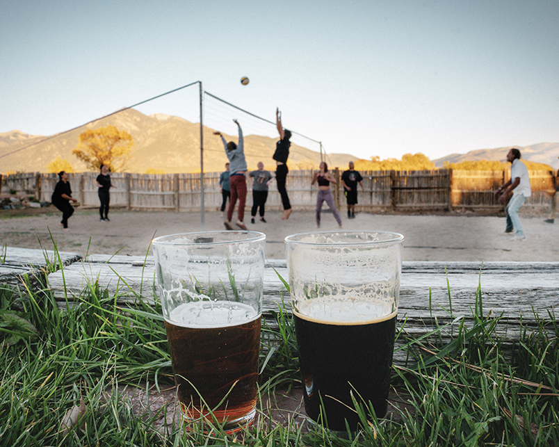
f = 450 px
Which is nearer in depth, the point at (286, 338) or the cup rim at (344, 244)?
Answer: cup rim at (344, 244)
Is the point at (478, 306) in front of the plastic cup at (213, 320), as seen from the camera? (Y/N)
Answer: N
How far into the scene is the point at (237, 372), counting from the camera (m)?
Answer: 0.340
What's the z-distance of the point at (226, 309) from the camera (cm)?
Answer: 35.4
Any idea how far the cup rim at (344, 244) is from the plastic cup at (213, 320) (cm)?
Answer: 11.5
